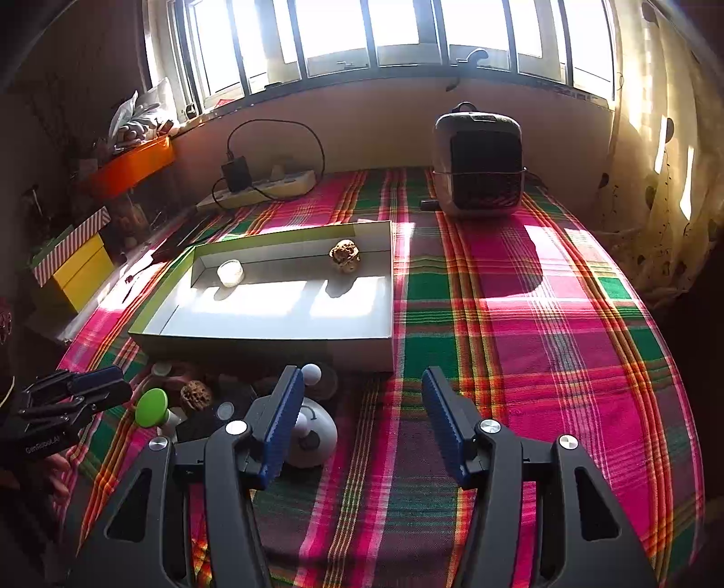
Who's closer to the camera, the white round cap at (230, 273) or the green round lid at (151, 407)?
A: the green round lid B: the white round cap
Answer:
A
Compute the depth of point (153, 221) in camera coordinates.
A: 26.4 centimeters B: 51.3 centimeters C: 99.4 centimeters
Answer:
B
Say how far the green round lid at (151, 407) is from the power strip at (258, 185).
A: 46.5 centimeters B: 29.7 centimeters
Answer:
A
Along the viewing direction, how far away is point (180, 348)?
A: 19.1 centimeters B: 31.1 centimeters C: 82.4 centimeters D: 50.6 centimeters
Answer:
A
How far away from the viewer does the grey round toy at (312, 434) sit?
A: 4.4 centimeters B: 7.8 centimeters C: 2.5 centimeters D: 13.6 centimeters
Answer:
D
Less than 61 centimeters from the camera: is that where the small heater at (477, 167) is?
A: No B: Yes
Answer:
B
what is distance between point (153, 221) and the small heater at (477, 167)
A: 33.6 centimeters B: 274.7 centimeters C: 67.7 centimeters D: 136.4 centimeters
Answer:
C
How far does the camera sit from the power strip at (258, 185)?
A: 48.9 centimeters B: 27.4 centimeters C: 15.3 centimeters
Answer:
A
